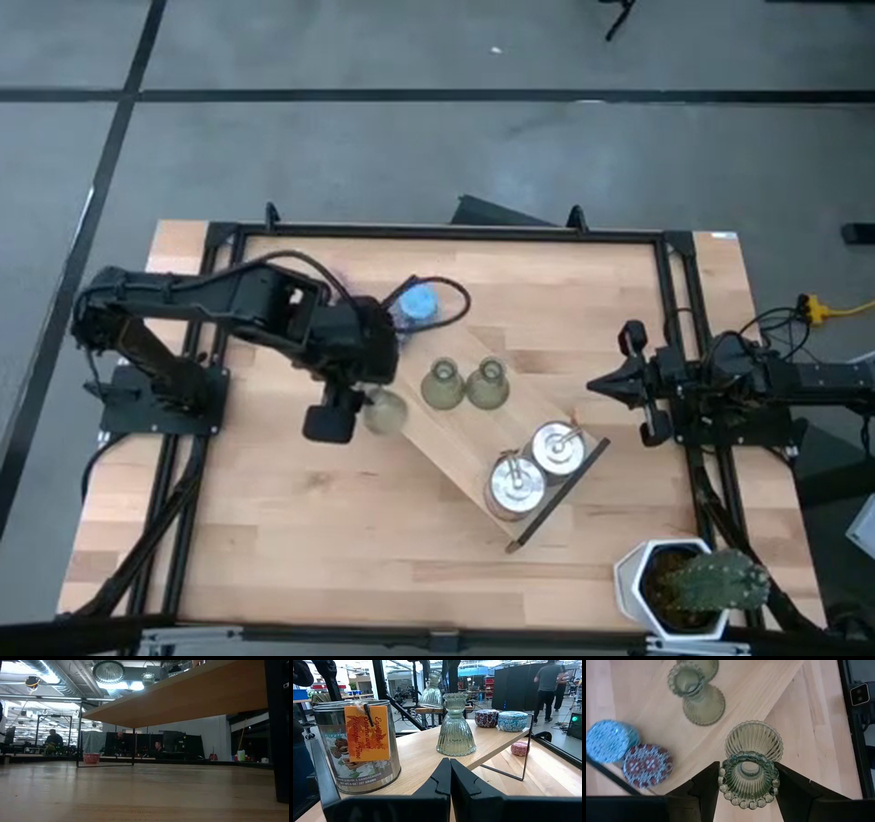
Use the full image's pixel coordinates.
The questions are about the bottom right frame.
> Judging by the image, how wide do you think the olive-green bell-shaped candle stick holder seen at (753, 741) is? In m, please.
about 0.031m
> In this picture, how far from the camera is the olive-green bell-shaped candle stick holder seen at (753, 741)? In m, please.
about 0.103m
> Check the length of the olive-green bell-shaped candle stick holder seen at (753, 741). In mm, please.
about 59mm
